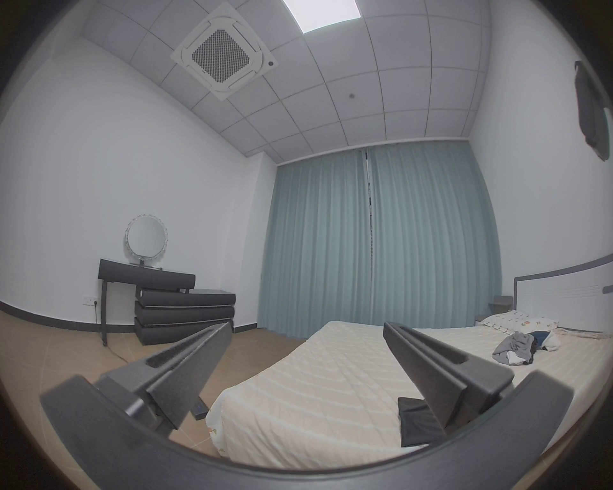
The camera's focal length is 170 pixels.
Measure how far the spot at pixel (355, 254) and the spot at pixel (230, 184) are from each other. I need it in metres.

Somewhere around 2.22 metres.

Give me the range from the camera to the spot at pixel (403, 265). I need it in metres.

It's roughly 1.78 metres from the lens.

Work out which of the spot at pixel (187, 236) and the spot at pixel (253, 136) is closer to the camera.

Closer: the spot at pixel (187, 236)

camera to the spot at pixel (305, 331) distance pls
I need it in metres.

The depth is 2.09 metres.

How distant is the spot at pixel (253, 136) from the spot at pixel (305, 331), in metres?

Roughly 3.01 metres.

Please determine whether the spot at pixel (355, 254) is closer to the camera than the spot at pixel (264, 184). True or false?

true

